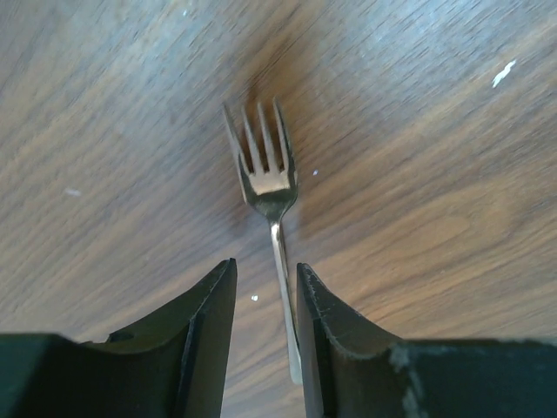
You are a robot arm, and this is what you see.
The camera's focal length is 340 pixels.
distance camera pixel (x=91, y=208) Answer: ~151 mm
how about pixel (x=396, y=65), is it farther than 200 mm from the camera Answer: No
Please identify which of pixel (x=413, y=153) and pixel (x=211, y=388) is nearest the camera. Answer: Pixel (x=211, y=388)
If I'm looking through this camera, how far away is pixel (x=385, y=214)? Answer: ~152 mm
Depth reading at pixel (x=63, y=182)? Answer: ~143 mm
From this vantage point, how far off is pixel (x=310, y=166)? Answer: ~138 mm
